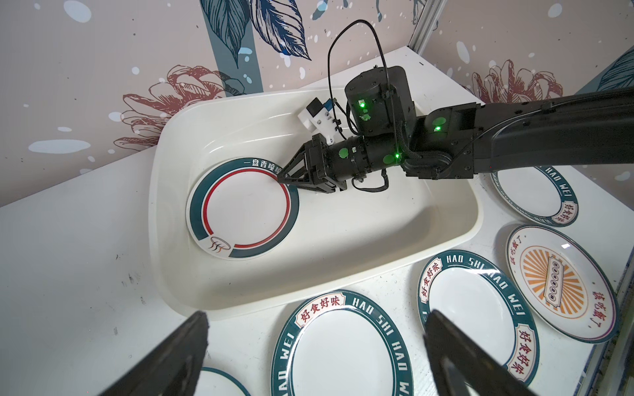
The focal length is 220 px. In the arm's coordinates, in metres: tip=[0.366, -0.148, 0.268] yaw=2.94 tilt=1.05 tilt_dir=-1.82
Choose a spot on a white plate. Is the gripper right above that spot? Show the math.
White plate: pixel (465, 287)
Spot straight below the gripper: (297, 340)
Error right in the image ≈ 0.271 m
Error up in the image ≈ 0.067 m
Image right, in the arm's axes = (cos(yaw), sin(yaw)) = (cos(2.94), sin(2.94)) = (-0.980, 0.200)
Image up, in the arm's axes = (-sin(yaw), cos(yaw)) = (-0.200, -0.980)
Move = error right × image right + error up × image up = 0.271 × (-0.980, 0.200) + 0.067 × (-0.200, -0.980) = (-0.279, -0.011) m
New position = tip + move = (0.366, -0.148) + (-0.279, -0.011) = (0.087, -0.159) m
Length of the move = √((-0.279)² + (-0.011)²) = 0.279 m
Lined up (within 0.02 m)? 0.279 ≥ 0.02, so no
